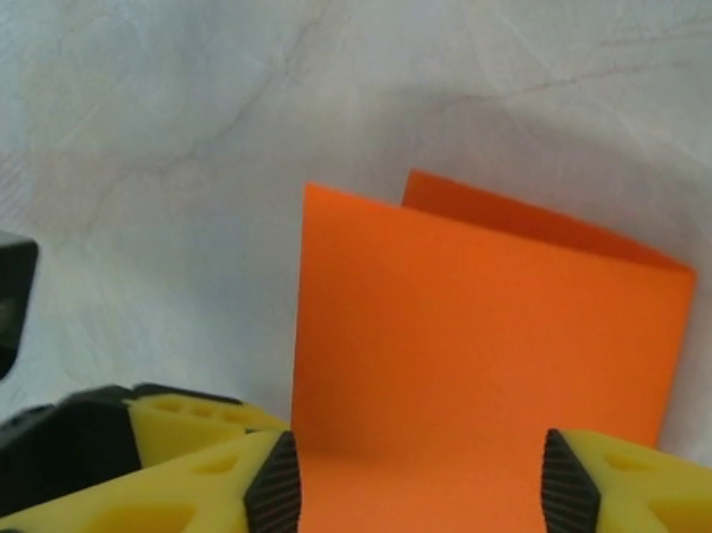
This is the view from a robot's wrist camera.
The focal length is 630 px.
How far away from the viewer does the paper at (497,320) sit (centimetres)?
14.5 cm
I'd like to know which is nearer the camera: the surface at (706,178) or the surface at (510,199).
The surface at (706,178)
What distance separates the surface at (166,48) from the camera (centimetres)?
28.2 cm
